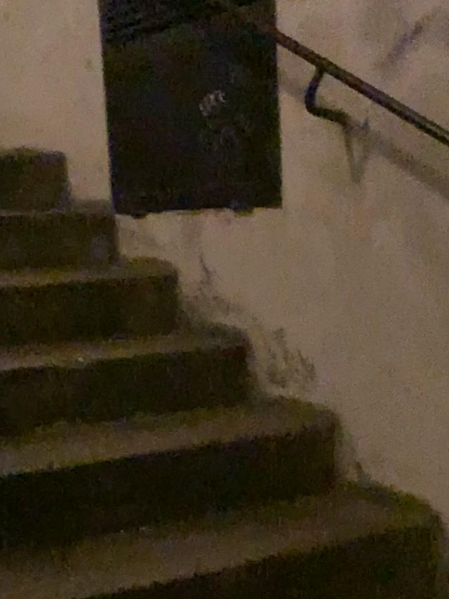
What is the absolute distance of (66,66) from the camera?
11.1 ft

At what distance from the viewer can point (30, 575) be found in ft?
6.54

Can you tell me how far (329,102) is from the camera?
248cm

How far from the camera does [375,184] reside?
2.38 m

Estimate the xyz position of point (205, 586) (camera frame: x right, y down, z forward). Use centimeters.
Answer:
(-4, 55, 207)

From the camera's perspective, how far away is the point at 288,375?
8.79 feet

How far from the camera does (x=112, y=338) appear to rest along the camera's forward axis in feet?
9.31

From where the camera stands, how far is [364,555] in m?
2.28

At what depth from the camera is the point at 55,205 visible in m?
3.37

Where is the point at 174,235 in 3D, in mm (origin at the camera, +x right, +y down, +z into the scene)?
(-136, -173, 2999)

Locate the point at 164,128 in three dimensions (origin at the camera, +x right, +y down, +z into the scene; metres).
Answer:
(-0.16, -0.46, 2.99)

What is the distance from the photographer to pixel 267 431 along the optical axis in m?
2.52
